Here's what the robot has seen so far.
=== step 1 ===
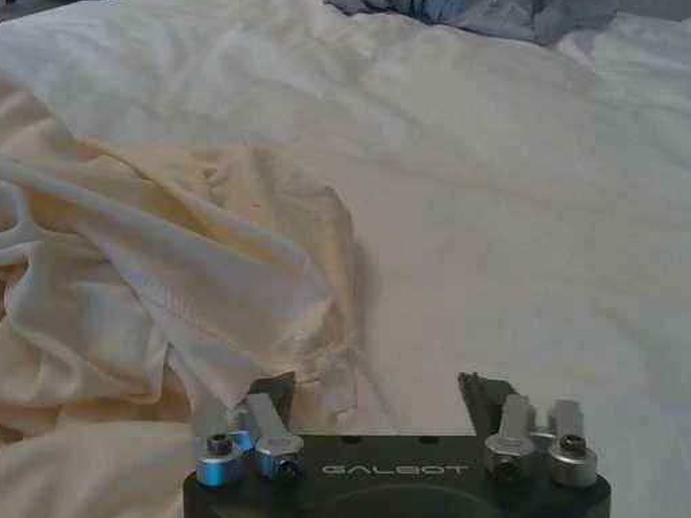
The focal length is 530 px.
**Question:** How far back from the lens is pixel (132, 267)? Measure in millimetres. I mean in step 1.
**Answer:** 223 mm

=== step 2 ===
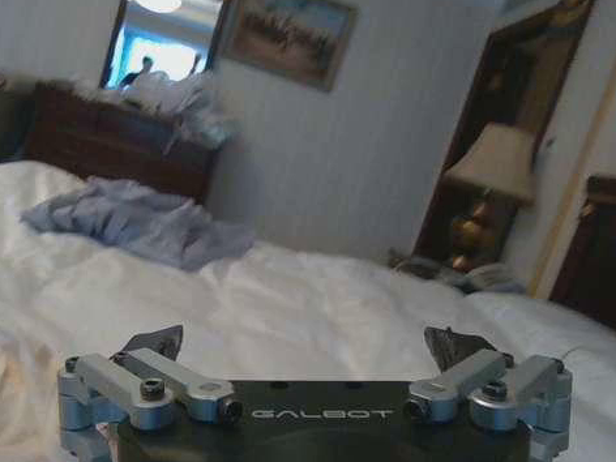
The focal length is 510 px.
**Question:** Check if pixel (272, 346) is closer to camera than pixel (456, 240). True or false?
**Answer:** True

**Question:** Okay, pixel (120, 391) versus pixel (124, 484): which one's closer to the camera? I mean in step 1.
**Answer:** Pixel (124, 484)

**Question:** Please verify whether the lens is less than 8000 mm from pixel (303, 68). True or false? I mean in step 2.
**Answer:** True

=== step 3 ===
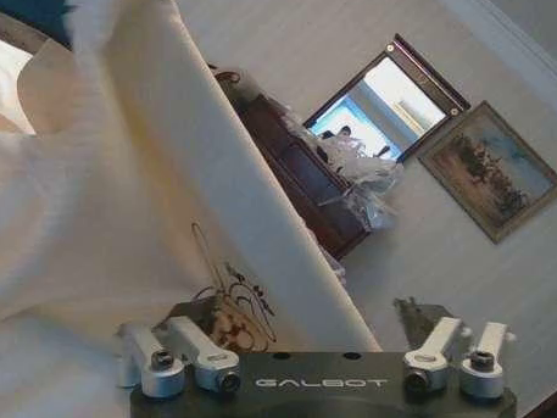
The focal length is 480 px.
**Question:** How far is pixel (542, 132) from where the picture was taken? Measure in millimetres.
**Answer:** 3239 mm

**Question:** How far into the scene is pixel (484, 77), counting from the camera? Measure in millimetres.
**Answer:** 3337 mm

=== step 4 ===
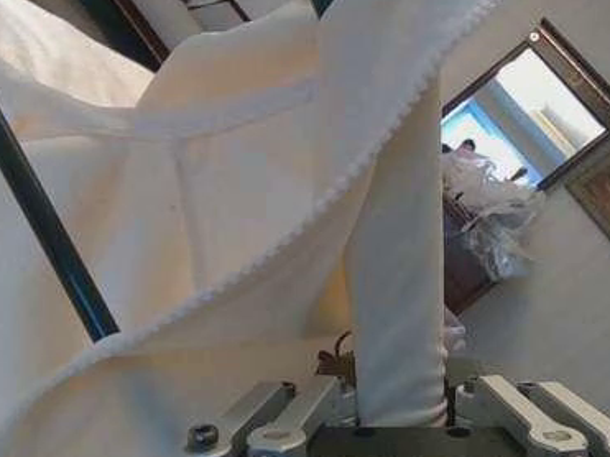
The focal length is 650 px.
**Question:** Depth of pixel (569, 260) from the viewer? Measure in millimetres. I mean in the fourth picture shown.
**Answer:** 3268 mm

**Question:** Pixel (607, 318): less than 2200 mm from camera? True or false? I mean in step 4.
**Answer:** False

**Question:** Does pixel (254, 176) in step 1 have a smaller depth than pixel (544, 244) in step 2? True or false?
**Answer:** True

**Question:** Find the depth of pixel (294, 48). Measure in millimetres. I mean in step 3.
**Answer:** 3635 mm

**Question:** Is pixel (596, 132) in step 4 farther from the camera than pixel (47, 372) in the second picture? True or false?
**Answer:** True

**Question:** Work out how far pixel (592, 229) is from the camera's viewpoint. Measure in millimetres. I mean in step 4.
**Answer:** 3245 mm

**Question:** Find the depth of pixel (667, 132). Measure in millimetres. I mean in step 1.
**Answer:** 539 mm

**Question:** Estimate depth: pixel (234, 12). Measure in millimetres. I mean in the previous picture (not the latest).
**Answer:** 3749 mm

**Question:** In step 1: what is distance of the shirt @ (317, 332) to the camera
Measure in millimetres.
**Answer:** 240 mm

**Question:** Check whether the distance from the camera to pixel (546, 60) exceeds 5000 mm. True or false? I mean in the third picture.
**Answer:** False

